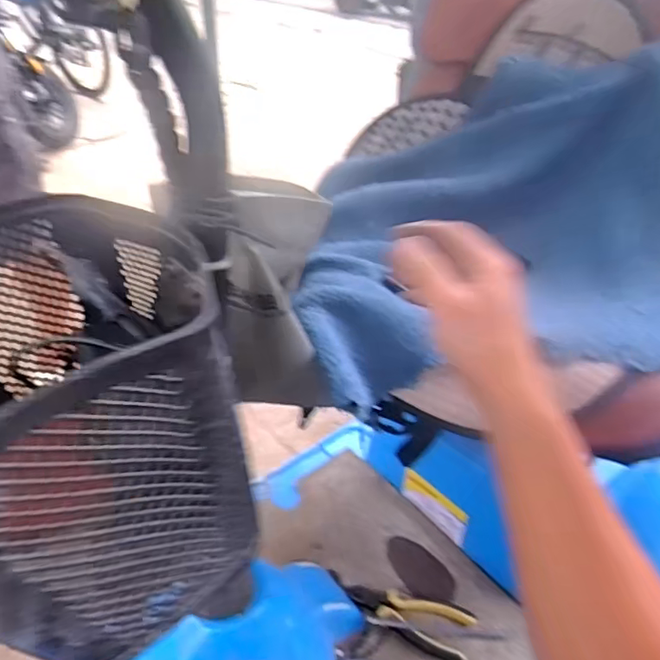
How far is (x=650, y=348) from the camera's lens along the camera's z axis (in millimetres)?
519

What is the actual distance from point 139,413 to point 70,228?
267mm

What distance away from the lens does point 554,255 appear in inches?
23.78

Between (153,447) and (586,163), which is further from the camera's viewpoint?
(586,163)

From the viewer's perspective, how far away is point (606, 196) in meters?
0.61

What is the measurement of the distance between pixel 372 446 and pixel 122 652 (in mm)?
577

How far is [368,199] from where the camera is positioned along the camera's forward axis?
2.219 ft

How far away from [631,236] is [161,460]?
1.780 feet

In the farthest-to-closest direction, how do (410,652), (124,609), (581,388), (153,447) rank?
(410,652) > (581,388) > (124,609) > (153,447)

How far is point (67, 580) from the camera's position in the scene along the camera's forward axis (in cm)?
27.9

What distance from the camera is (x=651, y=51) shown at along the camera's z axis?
61.2 cm

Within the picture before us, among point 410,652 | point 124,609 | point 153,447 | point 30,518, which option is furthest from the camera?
point 410,652

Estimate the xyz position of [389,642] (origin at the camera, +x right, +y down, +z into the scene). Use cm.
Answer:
(6.9, 37.9, 68.5)

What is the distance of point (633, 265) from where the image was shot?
0.58m

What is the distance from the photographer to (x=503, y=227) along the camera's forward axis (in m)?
0.64

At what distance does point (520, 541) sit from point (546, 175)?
0.42 meters

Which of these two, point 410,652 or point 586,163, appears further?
point 410,652

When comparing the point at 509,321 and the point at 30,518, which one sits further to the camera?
the point at 509,321

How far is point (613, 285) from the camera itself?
57.6 centimetres

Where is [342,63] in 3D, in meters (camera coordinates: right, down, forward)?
(0.016, -0.416, 0.845)

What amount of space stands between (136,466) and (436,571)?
1.947 ft

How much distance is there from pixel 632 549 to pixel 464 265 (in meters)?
0.20

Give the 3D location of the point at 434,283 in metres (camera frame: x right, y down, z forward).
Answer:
(0.067, -0.031, 0.363)
